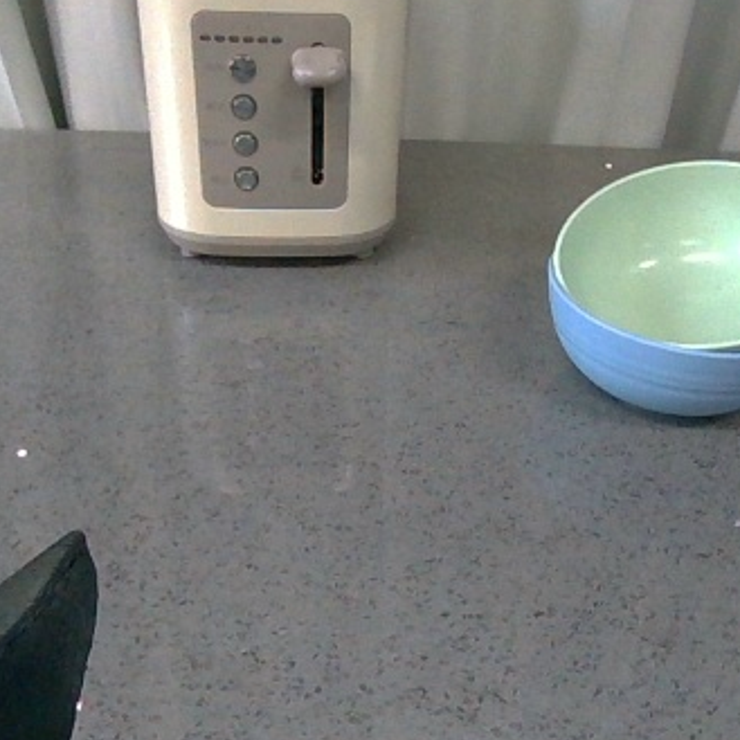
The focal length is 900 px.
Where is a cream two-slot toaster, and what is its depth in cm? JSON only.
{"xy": [271, 5], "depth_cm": 46.4}
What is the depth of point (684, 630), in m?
0.328
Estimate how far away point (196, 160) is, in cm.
50.7
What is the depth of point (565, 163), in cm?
74.6
